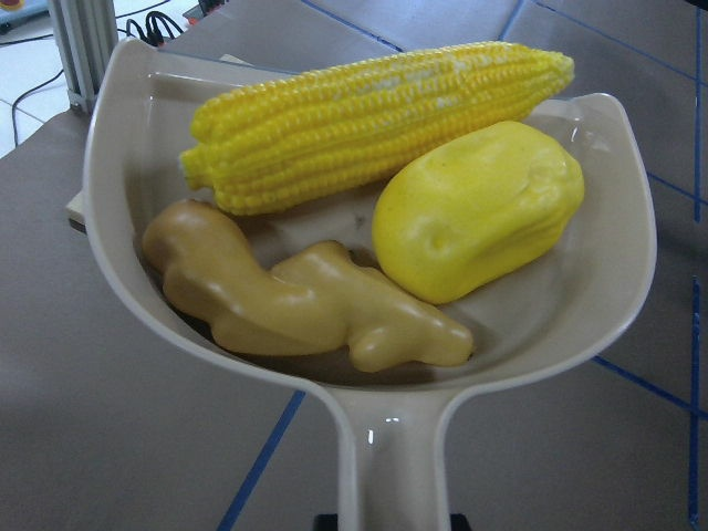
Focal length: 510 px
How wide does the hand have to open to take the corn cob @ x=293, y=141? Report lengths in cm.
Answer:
My estimate is 4.6cm.
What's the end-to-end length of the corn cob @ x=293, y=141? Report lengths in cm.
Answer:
My estimate is 17.6cm.
